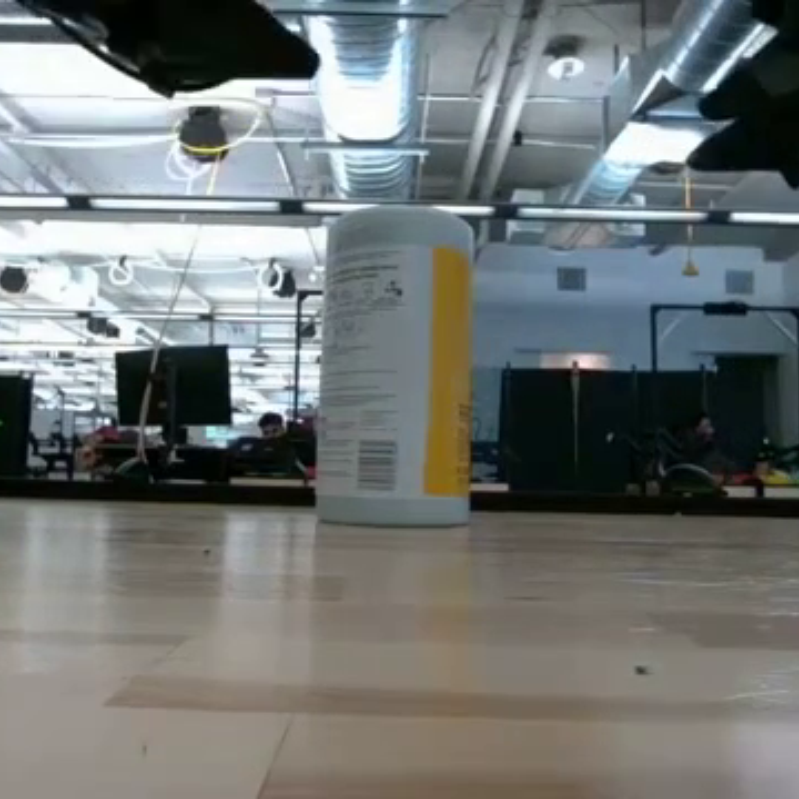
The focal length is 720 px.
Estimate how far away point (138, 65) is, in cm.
40.5
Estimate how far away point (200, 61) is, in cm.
35.0
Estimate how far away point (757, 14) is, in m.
0.470
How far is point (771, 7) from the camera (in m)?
0.460
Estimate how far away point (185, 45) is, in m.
0.337
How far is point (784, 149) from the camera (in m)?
0.456
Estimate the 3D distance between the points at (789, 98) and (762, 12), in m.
0.113
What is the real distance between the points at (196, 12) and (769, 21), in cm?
36.6
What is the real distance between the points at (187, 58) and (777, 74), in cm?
31.5
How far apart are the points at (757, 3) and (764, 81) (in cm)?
10.8
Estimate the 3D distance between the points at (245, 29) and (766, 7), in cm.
34.0
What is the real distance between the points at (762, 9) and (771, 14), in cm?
0.7
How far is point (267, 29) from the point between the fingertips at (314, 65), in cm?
2.9
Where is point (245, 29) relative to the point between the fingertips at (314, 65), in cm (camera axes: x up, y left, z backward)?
0.7, 3.1, 2.2
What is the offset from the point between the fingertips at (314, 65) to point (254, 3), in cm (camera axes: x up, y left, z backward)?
1.9, 2.6, 2.4
